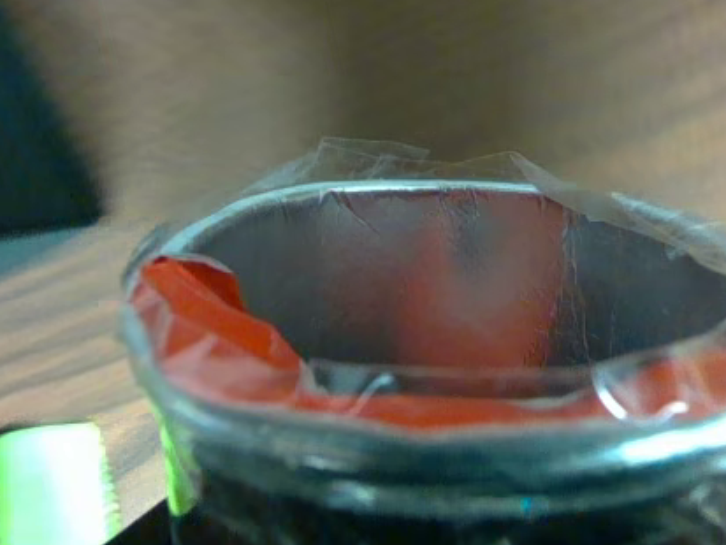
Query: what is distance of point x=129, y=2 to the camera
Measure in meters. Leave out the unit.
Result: 0.153
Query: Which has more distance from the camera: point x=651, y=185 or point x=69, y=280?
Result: point x=69, y=280
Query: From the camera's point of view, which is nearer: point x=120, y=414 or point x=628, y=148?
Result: point x=628, y=148
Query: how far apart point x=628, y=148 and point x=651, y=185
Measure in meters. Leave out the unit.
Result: 0.011
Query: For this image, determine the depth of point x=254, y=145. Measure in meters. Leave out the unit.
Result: 0.153
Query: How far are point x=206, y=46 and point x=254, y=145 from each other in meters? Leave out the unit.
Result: 0.027
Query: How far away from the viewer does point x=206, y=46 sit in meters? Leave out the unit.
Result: 0.151
